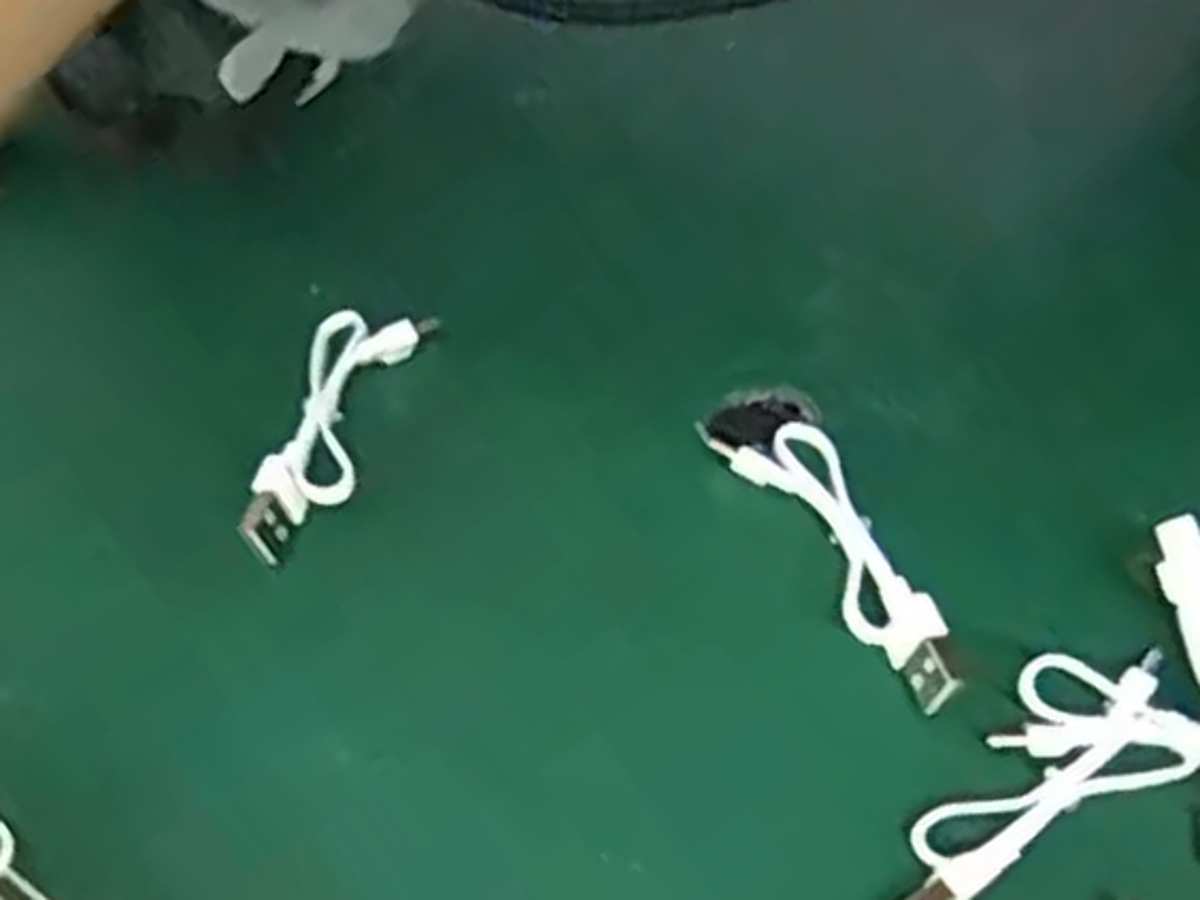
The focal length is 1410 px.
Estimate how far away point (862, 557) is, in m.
0.302
